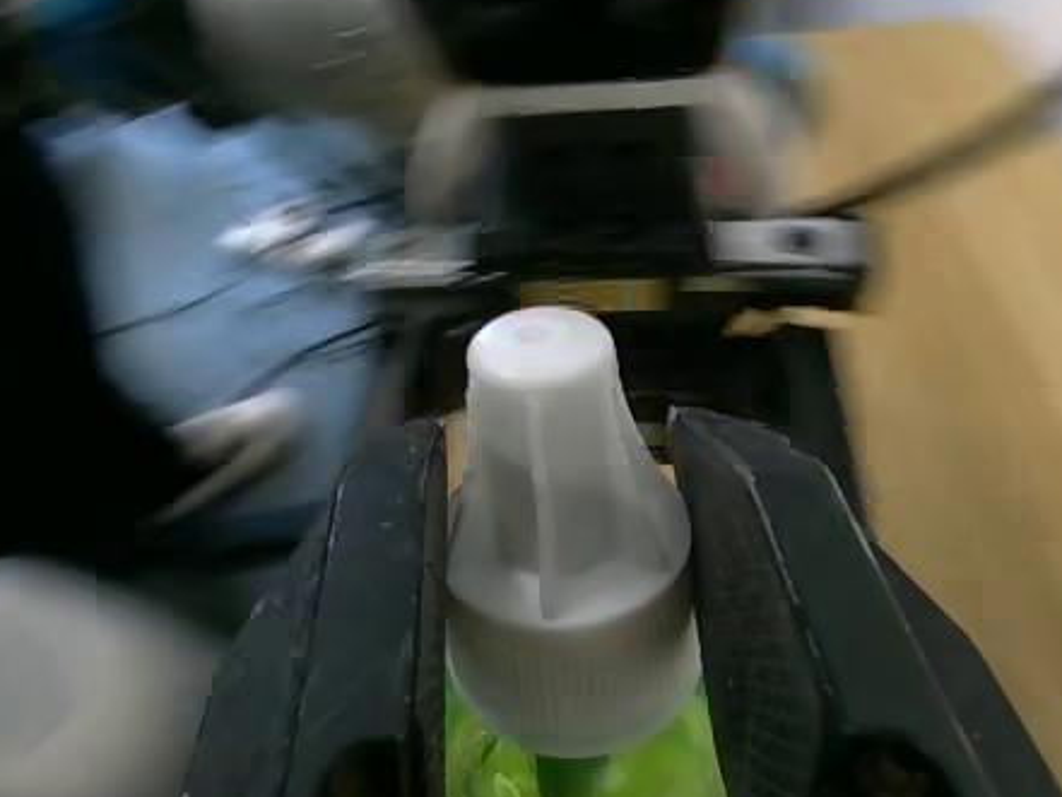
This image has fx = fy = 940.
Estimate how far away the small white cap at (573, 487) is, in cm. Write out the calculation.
Physical size ~ 4.3 cm
Edge pixels: (573, 311), (573, 757)
Size in the image = 757 - 311 = 446 px
Depth = focal length * physical size / size in the image = 940 * 4.3 / 446 = 9.1 cm
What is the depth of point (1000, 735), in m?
0.059
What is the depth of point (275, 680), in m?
0.062
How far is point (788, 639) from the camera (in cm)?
6.6
